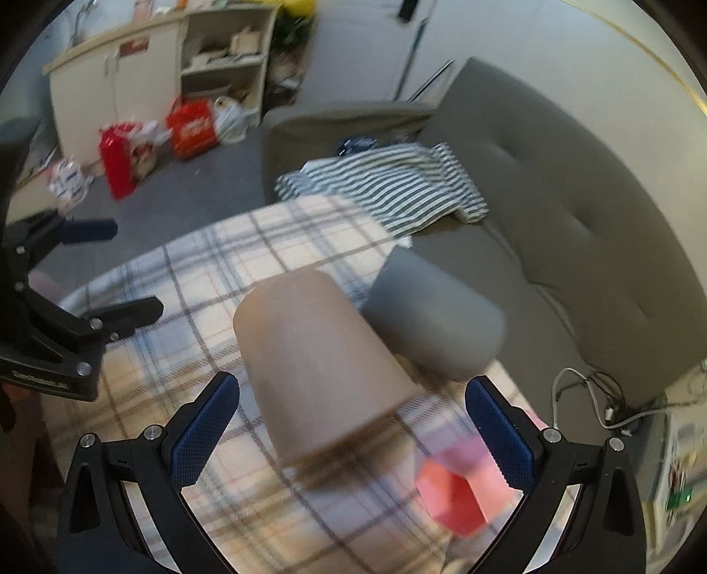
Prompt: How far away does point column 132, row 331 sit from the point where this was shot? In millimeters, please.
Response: approx. 109 millimeters

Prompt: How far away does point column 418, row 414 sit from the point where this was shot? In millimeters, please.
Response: approx. 191 millimeters

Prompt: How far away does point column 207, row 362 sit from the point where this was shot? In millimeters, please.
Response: approx. 170 millimeters

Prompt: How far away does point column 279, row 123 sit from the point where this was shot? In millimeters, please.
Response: approx. 553 millimeters

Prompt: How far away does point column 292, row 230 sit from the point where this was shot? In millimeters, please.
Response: approx. 255 millimeters

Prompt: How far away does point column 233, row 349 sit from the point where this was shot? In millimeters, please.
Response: approx. 181 millimeters

